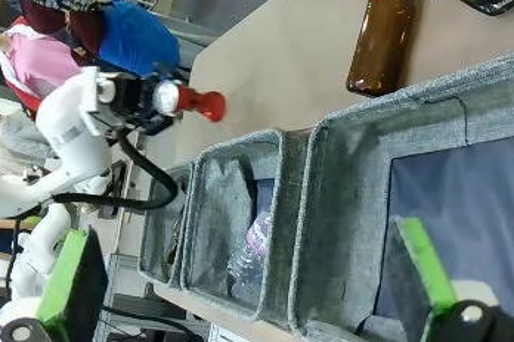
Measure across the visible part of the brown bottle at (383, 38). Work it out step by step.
Physical size ≈ 5.4 cm
Edges: (361, 32), (408, 45)
Size in the image = sqrt((408 - 361)^2 + (45 - 32)^2) = 49 px
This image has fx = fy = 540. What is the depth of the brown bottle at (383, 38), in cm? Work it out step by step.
Depth = focal length * physical size / size in the image = 540 * 5.4 / 49 = 59.5 cm
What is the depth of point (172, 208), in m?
1.089
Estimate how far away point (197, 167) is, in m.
0.824
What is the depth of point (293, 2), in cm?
89.6
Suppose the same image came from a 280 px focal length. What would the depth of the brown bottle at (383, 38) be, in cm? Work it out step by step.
Depth = focal length * physical size / size in the image = 280 * 5.4 / 49 = 30.9 cm
